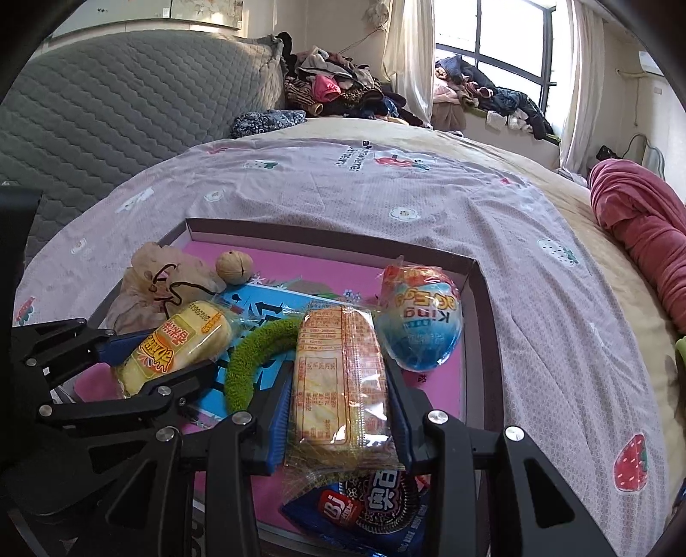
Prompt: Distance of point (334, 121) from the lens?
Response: 108.9 cm

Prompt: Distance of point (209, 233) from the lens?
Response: 25.5 cm

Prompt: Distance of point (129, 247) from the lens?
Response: 26.2 cm

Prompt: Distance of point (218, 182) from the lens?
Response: 37.5 cm

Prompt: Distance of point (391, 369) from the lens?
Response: 10.7 cm

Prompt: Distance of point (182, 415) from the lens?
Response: 13.3 cm

